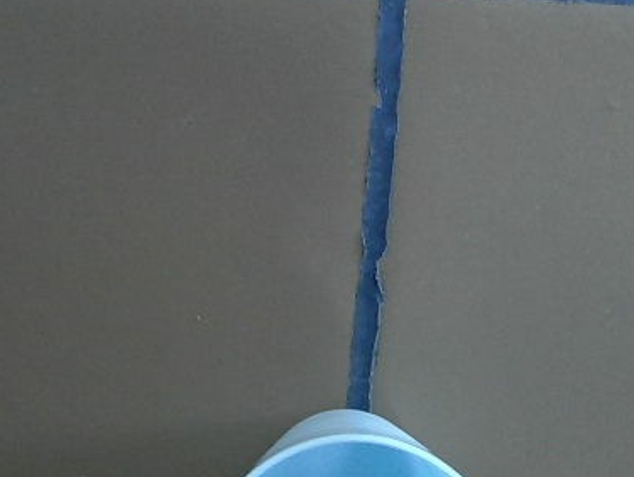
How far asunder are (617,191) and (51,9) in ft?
0.694

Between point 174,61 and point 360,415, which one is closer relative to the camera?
point 360,415

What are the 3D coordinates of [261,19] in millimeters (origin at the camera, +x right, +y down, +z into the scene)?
(-20, -78, 277)

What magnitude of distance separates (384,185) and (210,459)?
0.114m

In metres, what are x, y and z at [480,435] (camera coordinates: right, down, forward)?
(0.057, 0.069, 0.276)

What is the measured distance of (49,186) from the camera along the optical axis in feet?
0.909

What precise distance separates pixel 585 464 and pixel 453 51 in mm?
151

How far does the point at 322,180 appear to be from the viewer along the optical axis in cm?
27.7

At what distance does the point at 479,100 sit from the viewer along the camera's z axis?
0.277 m

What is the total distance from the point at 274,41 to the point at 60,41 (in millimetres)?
77

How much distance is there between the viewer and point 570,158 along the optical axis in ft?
0.908

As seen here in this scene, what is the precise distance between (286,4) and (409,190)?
0.262 ft

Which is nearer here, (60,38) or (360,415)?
(360,415)

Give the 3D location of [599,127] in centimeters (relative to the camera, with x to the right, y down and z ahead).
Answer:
(9.9, -3.9, 27.7)

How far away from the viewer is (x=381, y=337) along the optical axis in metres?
0.276

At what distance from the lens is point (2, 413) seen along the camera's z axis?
276 millimetres

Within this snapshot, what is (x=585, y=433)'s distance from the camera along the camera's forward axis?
276 millimetres

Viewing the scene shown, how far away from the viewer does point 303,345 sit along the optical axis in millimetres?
276

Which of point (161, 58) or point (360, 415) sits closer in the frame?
point (360, 415)

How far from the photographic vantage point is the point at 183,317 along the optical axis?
27.7 centimetres

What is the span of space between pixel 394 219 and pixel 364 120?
36 millimetres
